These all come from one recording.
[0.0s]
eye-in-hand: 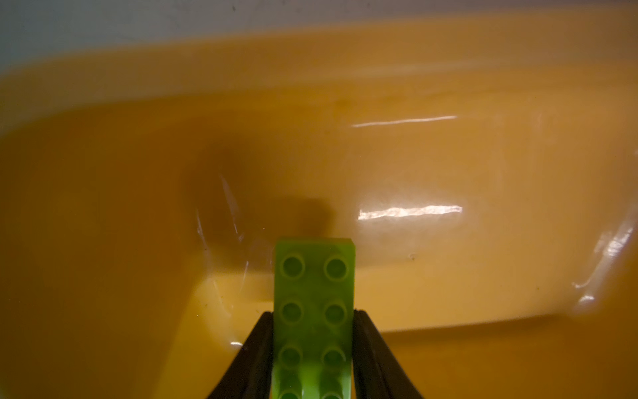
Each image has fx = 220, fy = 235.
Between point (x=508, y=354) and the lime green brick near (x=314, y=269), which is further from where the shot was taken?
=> Farther: point (x=508, y=354)
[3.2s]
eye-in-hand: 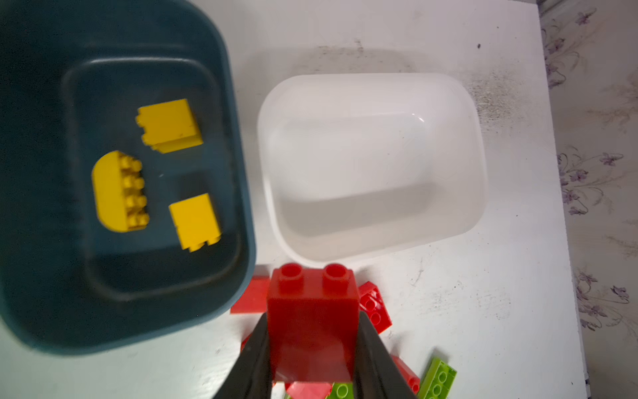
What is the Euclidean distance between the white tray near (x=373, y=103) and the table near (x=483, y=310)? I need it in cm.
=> ~31.6 cm
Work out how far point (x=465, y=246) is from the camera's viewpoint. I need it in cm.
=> The camera is 31.8 cm from point (x=465, y=246).
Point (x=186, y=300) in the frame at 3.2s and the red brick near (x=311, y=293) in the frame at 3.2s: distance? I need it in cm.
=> The distance is about 17.7 cm.
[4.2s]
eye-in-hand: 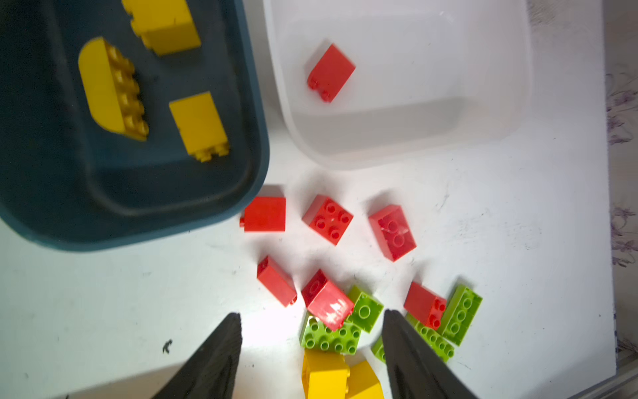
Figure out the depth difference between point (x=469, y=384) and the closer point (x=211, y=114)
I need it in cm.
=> Close to 11.5 cm.
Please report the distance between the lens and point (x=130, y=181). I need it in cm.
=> Estimated at 19.6 cm.
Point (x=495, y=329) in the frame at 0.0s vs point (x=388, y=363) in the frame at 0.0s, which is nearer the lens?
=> Pretty sure it's point (x=388, y=363) in the frame at 0.0s.
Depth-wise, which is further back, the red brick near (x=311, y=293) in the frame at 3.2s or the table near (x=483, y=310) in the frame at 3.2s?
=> Farther: the table
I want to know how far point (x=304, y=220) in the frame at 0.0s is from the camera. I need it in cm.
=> 10.5 cm, roughly.
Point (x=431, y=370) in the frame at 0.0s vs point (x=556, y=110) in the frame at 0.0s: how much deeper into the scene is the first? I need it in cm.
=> 3.4 cm.
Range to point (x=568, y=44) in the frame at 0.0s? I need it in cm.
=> Looks like 8.3 cm.
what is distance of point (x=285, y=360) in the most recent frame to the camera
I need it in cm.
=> Looks like 23.8 cm.
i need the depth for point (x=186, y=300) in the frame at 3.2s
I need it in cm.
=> Depth: 20.0 cm.
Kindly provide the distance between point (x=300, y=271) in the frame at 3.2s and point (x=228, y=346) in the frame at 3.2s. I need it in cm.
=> 21.3 cm or so.
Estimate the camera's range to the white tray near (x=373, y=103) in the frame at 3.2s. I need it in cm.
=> I'd say 26.9 cm.
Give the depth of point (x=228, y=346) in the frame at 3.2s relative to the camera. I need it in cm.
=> It's 23.3 cm away.
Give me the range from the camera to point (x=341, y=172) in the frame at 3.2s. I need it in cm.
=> Point (x=341, y=172) in the frame at 3.2s sits about 27.1 cm away.
